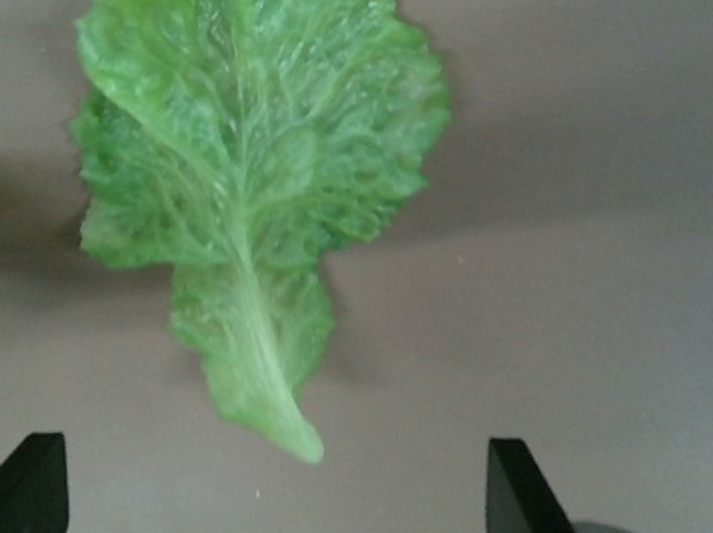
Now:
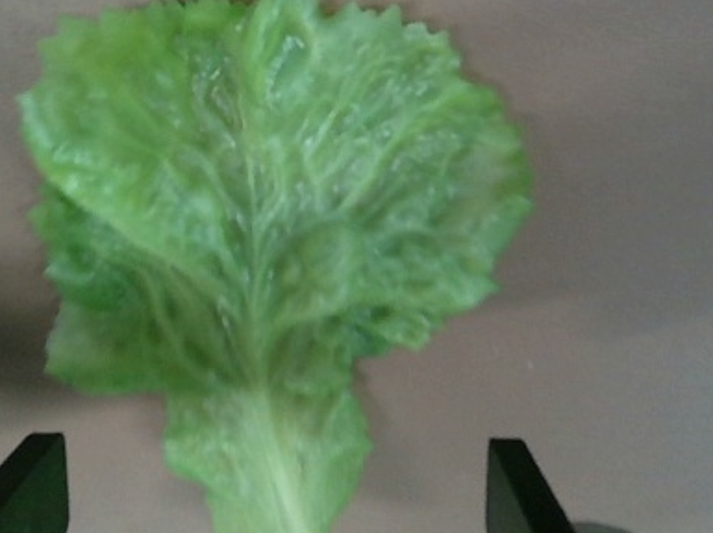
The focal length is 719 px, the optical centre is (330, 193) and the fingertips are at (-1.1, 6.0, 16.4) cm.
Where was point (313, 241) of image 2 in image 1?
[287, 139]
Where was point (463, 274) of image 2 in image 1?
[400, 169]
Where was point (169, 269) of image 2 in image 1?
[177, 166]
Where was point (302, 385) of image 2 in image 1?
[279, 262]
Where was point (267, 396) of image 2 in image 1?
[251, 267]
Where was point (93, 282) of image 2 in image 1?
[118, 181]
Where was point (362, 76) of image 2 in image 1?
[322, 16]
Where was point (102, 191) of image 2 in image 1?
[133, 92]
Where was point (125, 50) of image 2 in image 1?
out of view
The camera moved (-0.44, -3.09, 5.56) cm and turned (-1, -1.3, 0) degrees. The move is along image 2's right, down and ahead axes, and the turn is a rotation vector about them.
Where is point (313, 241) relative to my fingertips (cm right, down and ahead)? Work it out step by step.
In image 1: (287, 139)
Lens distortion: small
With the camera's turn undone = (287, 139) rotated by (1, 1.3, 0) degrees = (303, 126)
Shift in y = 126 − 241 = -115 px
Pixels from centre = 126 − 193 = -67 px
Depth = (focal length × move down − pixels from centre × move ahead) ÷ shift = (719 × (-3.09) − (-67) × 5.56) ÷ (-115) = (-2221.71 − (-372.52)) ÷ (-115) = -1849.19 ÷ (-115) = 16.1 cm
Right of the camera = (x − centre x) × depth ÷ focal length = (313 − 330) × 16.1 ÷ 719 = -0.4 cm
Down from the camera = (y − centre y) × depth ÷ focal length = (241 − 193) × 16.1 ÷ 719 = 1.1 cm
Offset = (right, down, depth) − fingertips = (-0.4, 1.1, 16.1) − (-1.1, 6.0, 16.4) = (0.7, -4.9, -0.3) cm
Between the fingers? no
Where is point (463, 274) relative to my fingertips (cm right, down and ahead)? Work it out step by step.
In image 1: (400, 169)
Lens distortion: small
With the camera's turn undone = (400, 169) rotated by (1, 1.3, 0) degrees = (417, 156)
Shift in y = 156 − 274 = -118 px
Pixels from centre = 156 − 193 = -37 px
Depth = (focal length × move down − pixels from centre × move ahead) ÷ shift = (719 × (-3.09) − (-37) × 5.56) ÷ (-118) = (-2221.71 − (-205.72)) ÷ (-118) = -2015.99 ÷ (-118) = 17.1 cm
Right of the camera = (x − centre x) × depth ÷ focal length = (463 − 330) × 17.1 ÷ 719 = 3.2 cm
Down from the camera = (y − centre y) × depth ÷ focal length = (274 − 193) × 17.1 ÷ 719 = 1.9 cm
Offset = (right, down, depth) − fingertips = (3.2, 1.9, 17.1) − (-1.1, 6.0, 16.4) = (4.3, -4.1, 0.7) cm
Between the fingers? no
